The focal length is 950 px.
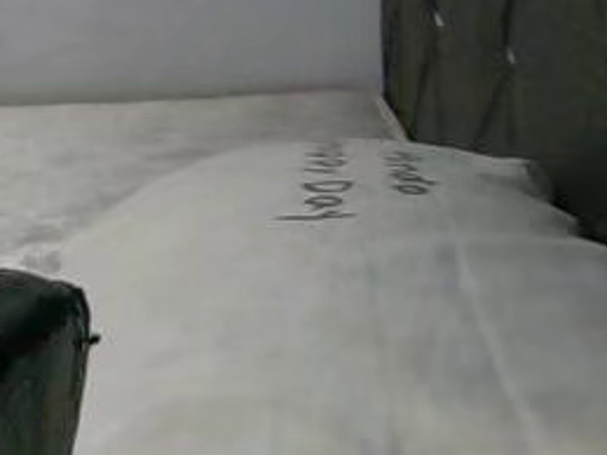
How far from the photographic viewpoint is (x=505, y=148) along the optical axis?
704 millimetres

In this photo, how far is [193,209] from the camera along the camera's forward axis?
0.427 metres

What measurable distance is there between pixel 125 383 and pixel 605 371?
0.143 metres

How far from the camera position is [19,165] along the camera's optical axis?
1112 millimetres

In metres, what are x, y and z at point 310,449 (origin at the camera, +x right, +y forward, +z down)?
(0.002, 0.251, 0.058)

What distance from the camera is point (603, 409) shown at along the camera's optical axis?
249 millimetres

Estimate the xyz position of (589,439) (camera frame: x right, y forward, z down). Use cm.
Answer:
(7.1, 23.8, 5.3)

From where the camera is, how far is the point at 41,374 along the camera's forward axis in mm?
88

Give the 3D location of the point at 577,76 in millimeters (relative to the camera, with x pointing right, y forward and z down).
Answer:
(152, 535, -84)

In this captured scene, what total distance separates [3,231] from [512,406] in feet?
2.393

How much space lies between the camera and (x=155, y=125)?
1255mm

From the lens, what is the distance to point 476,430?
24.6cm

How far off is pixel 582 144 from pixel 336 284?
0.794 feet

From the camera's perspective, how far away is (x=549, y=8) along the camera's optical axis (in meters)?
0.582

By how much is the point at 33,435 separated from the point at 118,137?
115.3 cm

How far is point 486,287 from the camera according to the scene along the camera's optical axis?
0.325m
